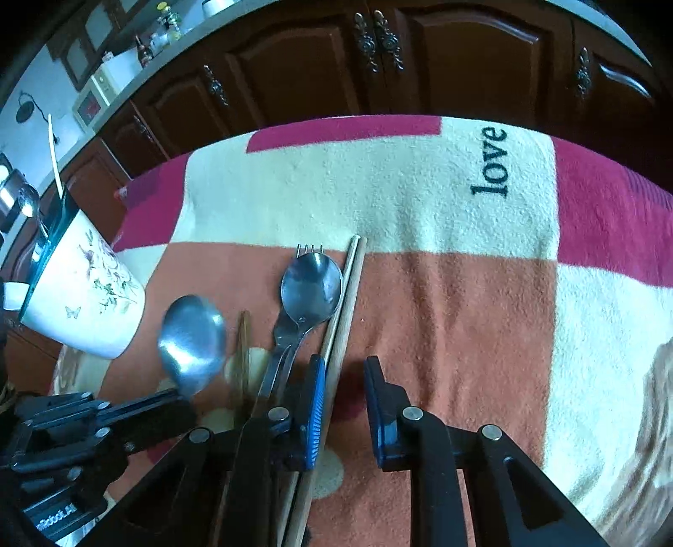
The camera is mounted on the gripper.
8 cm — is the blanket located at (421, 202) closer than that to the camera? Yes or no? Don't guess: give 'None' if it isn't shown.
No.
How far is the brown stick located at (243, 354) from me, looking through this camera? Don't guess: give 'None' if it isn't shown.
15.1 cm.
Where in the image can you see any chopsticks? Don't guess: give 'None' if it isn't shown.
(347, 303)
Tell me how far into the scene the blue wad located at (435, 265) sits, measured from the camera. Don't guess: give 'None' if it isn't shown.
None
